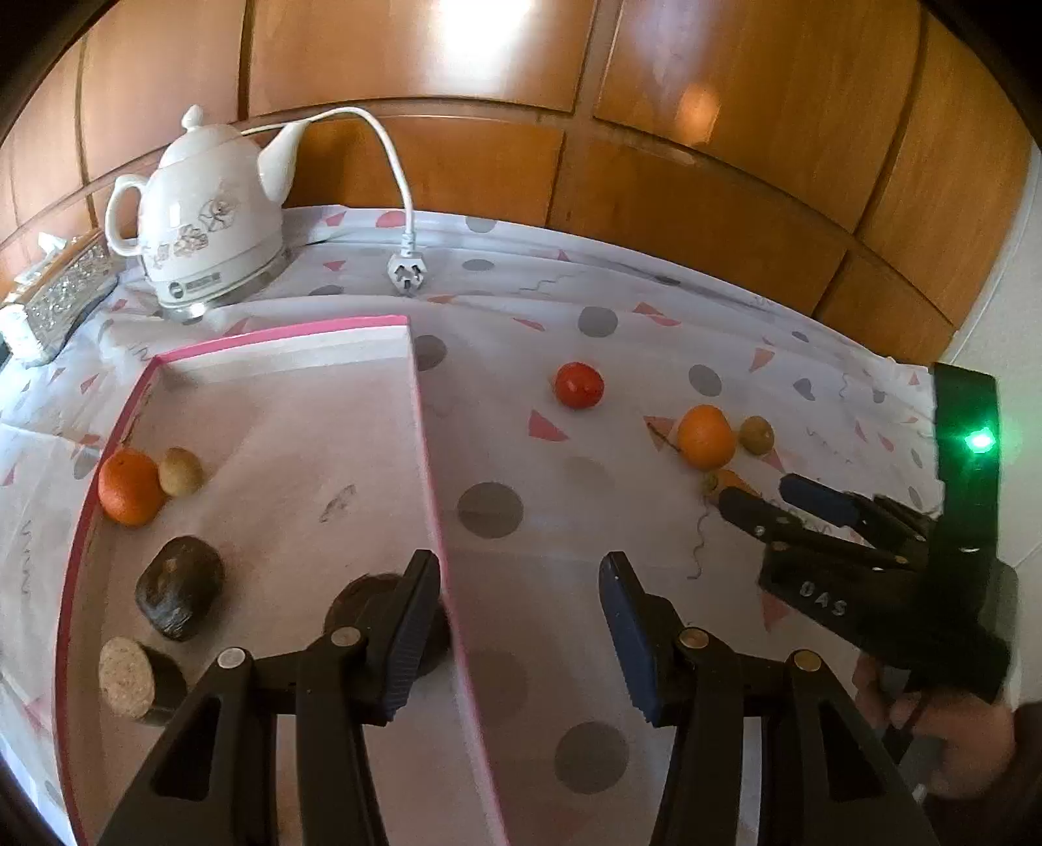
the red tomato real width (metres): 0.030
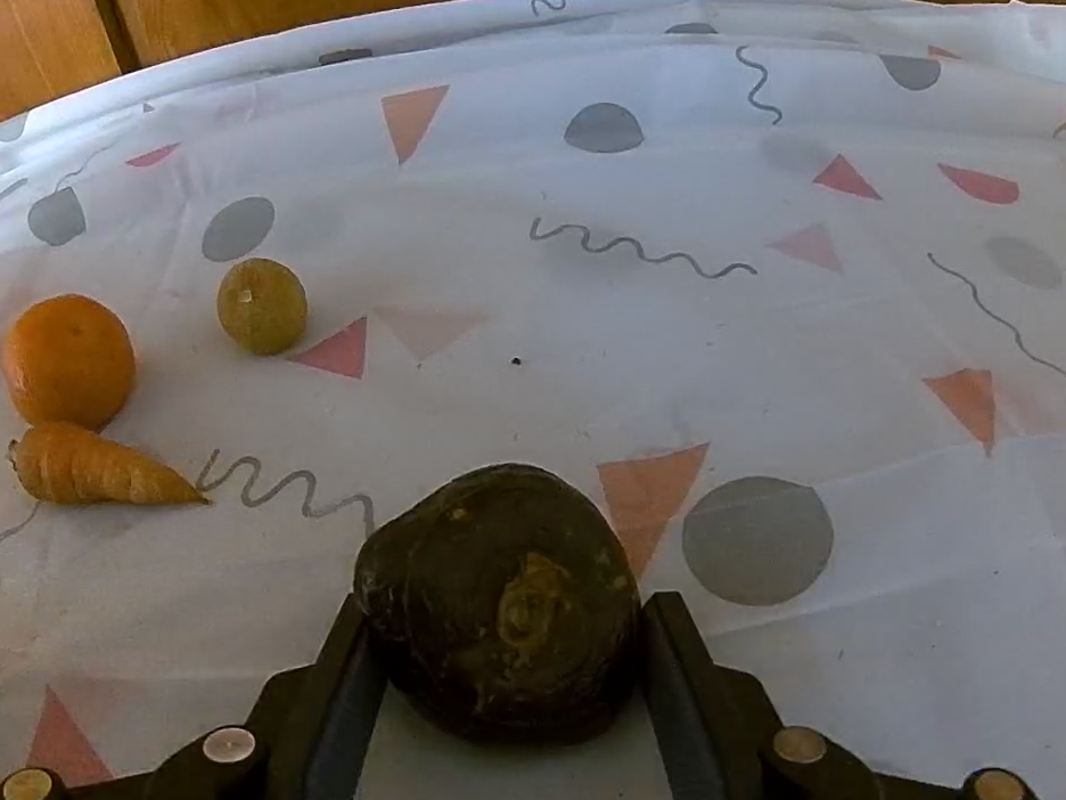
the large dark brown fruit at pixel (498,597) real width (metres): 0.042
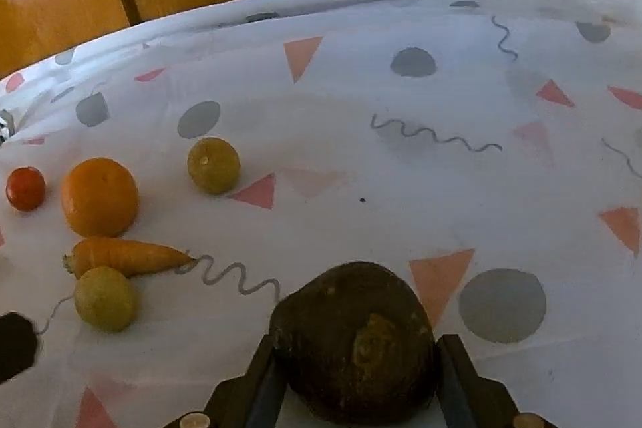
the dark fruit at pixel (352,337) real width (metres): 0.042
